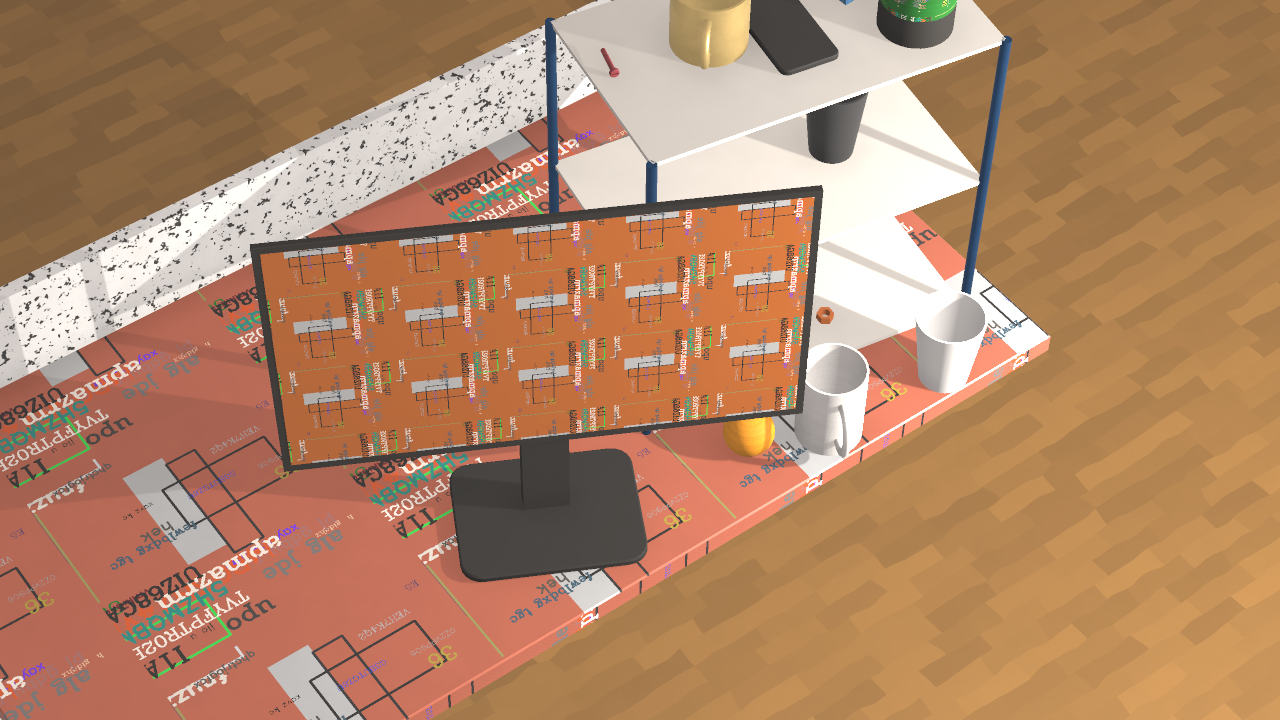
Which object has the greater depth, the point at x=1193, y=636 or the mug at x=709, y=31?
Answer: point at x=1193, y=636
From the camera's point of view, which is nearer: the point at x=544, y=486 or the point at x=768, y=524?
Answer: point at x=544, y=486
What's the distance from my viewpoint to the cup at x=948, y=338 (cm)? No need to be exact.
Answer: 319
